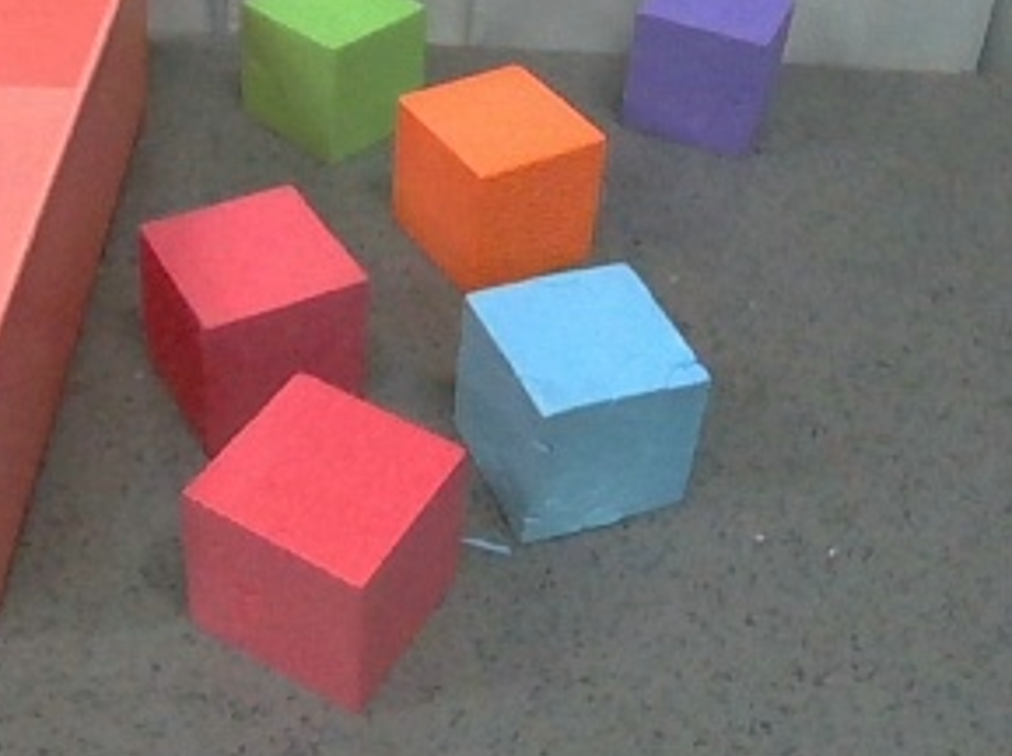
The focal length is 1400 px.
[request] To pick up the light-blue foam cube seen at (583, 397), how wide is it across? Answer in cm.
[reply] about 8.6 cm
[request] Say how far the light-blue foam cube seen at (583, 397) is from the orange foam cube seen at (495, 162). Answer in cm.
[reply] about 12.9 cm
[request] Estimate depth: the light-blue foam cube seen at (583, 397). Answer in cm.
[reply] about 42.5 cm
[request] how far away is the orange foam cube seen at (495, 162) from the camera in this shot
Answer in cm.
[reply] about 53.0 cm
